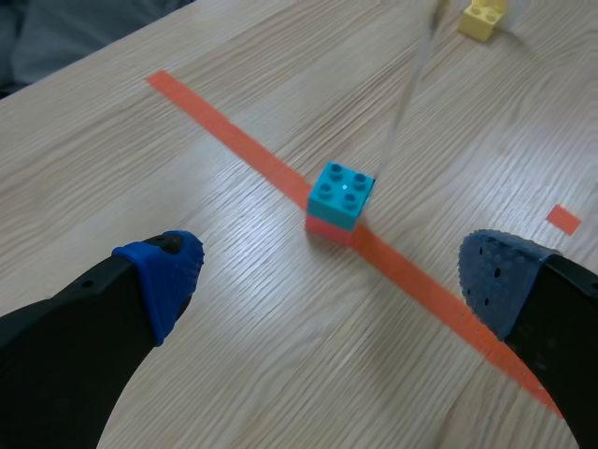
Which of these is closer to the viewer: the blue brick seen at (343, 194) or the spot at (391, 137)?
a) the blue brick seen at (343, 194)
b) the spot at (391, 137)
a
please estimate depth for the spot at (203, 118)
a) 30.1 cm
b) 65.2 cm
a
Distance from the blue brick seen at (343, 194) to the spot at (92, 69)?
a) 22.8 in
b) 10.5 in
b
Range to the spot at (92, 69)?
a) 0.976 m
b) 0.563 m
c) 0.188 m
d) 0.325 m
d
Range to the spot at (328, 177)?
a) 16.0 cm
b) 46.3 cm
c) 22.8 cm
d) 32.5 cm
c
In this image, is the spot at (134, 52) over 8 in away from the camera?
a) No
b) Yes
b
